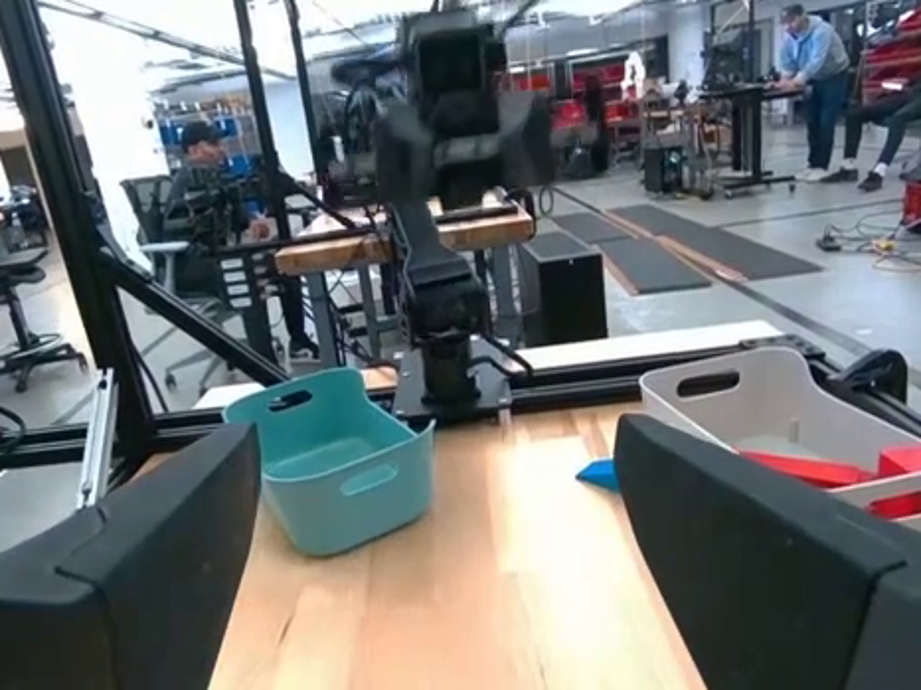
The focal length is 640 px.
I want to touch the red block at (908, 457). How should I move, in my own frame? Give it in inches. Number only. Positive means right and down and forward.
[12.2, 6.1, 9.6]

